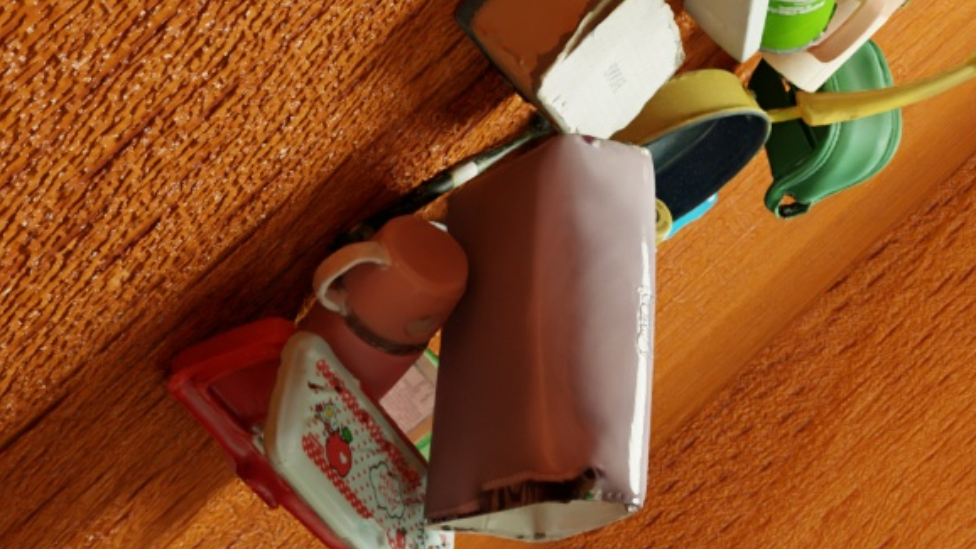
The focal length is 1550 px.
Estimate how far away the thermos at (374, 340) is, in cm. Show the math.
Edges: (313, 277), (433, 399)
True size across the line of sight ~ 9.7 cm
Size in pixels = sqrt((433 - 313)**2 + (399 - 277)**2) = 171 px
Distance = focal length * true size / size in pixels = 1550 * 9.7 / 171 = 87.9 cm
